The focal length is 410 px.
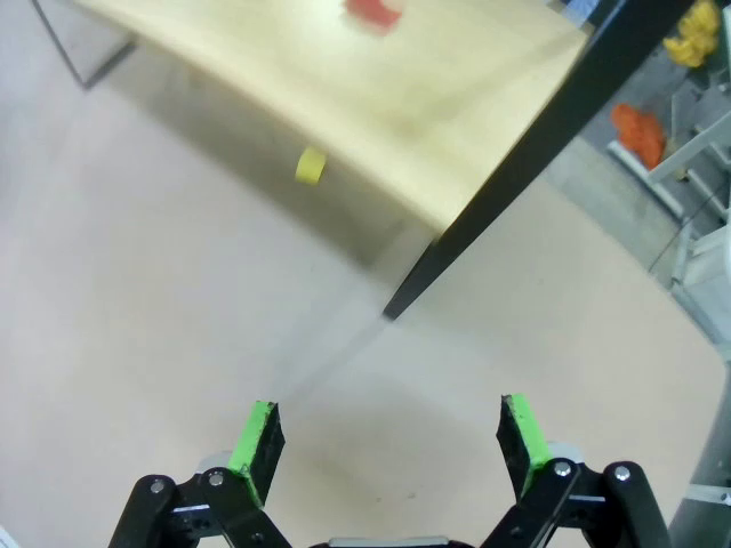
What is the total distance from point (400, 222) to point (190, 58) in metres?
0.21

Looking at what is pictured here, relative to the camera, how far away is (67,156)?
320 millimetres

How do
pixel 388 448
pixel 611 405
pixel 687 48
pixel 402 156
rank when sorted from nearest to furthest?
pixel 402 156 < pixel 388 448 < pixel 611 405 < pixel 687 48

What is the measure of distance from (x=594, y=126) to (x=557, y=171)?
1.254 feet

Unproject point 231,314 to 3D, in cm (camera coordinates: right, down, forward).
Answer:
(-10.3, 2.4, 30.8)

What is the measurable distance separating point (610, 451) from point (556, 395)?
8.6cm

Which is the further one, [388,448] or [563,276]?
[563,276]

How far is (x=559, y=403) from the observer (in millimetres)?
320

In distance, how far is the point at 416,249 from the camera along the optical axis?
337mm

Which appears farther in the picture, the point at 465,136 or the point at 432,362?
the point at 432,362

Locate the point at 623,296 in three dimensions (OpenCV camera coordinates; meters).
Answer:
(0.255, 0.013, 0.353)

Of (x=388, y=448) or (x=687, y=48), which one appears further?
(x=687, y=48)

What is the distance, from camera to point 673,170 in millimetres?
1329

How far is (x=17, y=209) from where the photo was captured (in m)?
0.30

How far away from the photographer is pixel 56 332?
284mm

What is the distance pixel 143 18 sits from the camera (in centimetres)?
17.6

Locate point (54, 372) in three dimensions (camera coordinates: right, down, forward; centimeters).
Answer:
(-26.5, 7.6, 27.6)

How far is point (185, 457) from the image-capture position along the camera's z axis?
278 millimetres

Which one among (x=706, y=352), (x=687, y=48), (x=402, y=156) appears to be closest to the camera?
(x=402, y=156)

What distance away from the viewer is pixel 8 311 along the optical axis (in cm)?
28.0

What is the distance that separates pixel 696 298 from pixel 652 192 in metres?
0.50

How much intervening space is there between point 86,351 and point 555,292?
0.41m

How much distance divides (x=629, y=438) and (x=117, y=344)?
1.529 feet
